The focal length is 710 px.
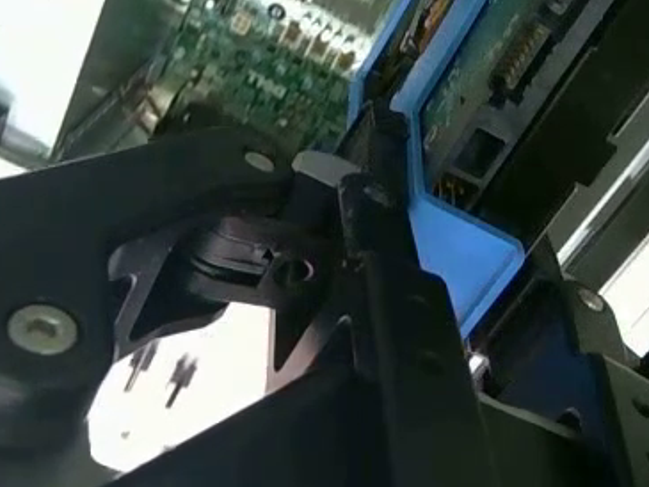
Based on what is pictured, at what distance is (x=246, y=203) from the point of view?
104 millimetres

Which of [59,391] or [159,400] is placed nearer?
[59,391]

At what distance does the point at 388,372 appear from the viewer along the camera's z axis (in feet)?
0.248

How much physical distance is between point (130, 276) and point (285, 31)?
1.214ft

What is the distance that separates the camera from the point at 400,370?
76 millimetres

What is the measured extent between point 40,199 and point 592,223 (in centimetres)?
28.0

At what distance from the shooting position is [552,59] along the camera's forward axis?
0.115 metres

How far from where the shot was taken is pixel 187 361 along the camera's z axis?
2.021 ft

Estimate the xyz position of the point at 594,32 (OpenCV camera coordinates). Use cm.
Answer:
(4.5, -3.5, 11.1)

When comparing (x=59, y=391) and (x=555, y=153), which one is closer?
(x=59, y=391)

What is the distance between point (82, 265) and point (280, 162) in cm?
4.1

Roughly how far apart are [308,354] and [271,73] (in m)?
0.379

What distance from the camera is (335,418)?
0.077 m

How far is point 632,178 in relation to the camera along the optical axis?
30.2 centimetres

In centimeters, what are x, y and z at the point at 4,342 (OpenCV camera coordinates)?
(-2.9, 0.9, 6.7)

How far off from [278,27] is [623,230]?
24.6 cm

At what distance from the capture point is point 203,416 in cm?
65.8

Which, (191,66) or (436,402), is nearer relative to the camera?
(436,402)

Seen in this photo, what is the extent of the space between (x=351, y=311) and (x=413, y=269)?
1.1 cm

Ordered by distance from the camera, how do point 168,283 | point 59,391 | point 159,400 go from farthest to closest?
point 159,400 → point 168,283 → point 59,391

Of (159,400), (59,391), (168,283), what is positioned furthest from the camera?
(159,400)

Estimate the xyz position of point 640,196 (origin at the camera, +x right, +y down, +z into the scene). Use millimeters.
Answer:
(141, -21, 302)

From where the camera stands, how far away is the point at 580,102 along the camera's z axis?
0.117 m
